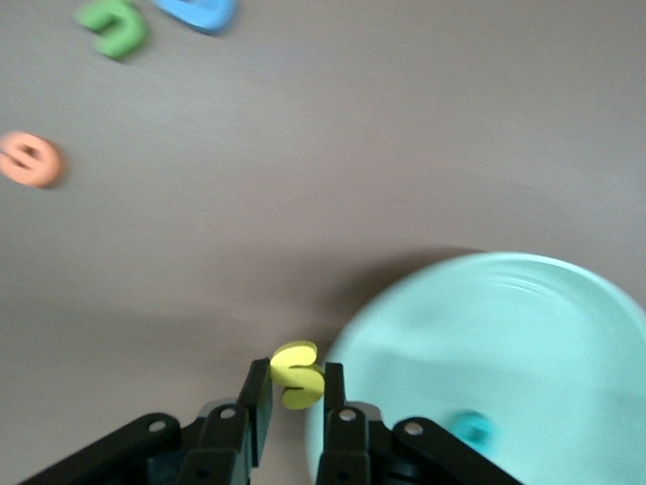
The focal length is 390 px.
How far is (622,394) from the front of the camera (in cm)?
22.5

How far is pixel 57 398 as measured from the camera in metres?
0.22

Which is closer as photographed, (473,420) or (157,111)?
(157,111)

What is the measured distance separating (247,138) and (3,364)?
186mm

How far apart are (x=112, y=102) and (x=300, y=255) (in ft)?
0.42

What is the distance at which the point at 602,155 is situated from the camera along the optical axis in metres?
0.22

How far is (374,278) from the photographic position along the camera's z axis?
0.22 metres

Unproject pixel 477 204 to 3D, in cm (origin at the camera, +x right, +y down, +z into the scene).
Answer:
(8.6, -2.2, 21.9)

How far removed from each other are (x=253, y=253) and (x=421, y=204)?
9.7 cm

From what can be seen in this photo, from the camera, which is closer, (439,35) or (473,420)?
(439,35)

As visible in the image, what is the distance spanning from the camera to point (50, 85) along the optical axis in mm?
199

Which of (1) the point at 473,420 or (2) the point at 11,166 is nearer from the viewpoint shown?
(2) the point at 11,166

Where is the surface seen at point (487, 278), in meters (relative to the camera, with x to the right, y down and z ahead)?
(0.087, 0.019, 0.210)

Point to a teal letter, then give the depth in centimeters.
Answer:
(471, 429), 22.9 centimeters

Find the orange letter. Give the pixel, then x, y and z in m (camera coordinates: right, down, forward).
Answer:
[31,160], at (-0.149, -0.042, 0.196)

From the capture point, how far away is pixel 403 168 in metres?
0.21

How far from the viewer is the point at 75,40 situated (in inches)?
7.75

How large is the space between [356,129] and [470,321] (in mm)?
125

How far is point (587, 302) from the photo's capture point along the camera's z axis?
0.693 feet

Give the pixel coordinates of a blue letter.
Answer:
(198, 11)
